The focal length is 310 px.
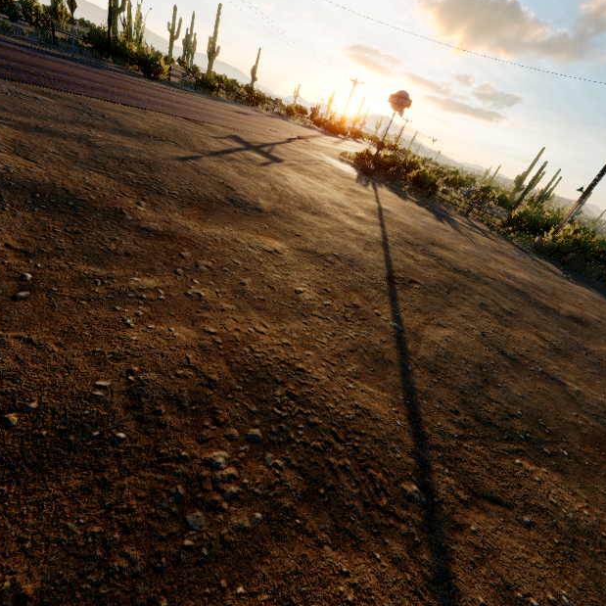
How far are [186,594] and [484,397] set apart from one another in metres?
3.77

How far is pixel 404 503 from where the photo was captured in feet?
8.10

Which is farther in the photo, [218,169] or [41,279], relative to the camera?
[218,169]

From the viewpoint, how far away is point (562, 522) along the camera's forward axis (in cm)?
284

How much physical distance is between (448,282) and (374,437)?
5.41 metres

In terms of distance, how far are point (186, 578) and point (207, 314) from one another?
225 cm

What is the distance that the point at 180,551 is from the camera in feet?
5.81

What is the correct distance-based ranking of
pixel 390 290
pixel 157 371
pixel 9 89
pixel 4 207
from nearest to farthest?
pixel 157 371, pixel 4 207, pixel 390 290, pixel 9 89

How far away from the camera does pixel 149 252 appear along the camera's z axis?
401cm

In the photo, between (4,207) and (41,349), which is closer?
(41,349)

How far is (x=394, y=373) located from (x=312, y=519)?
6.71 ft

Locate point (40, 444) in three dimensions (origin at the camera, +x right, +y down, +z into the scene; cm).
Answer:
(-161, 87, 193)

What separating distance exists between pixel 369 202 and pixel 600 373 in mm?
8011

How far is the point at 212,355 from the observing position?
9.76ft

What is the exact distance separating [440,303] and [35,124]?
8.37 metres

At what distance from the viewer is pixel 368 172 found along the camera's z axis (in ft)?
58.0

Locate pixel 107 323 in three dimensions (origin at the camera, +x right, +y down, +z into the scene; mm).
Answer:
(-1782, 184, 2853)

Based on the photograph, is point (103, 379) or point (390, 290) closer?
point (103, 379)

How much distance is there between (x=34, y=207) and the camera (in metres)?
3.85

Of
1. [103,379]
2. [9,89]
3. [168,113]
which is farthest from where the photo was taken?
[168,113]

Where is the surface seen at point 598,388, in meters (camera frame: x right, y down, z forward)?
(5.14, 1.47, 5.46)

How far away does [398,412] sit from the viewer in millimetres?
3265

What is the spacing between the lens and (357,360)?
376cm
